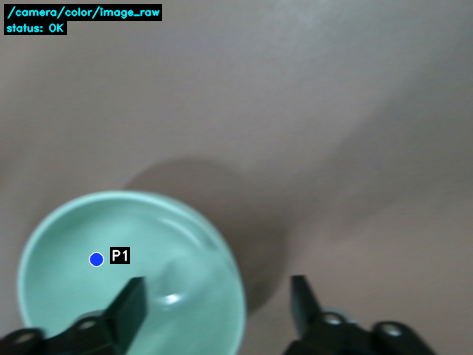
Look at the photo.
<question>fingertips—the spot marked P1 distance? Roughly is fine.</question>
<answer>Approx. 8 cm.</answer>
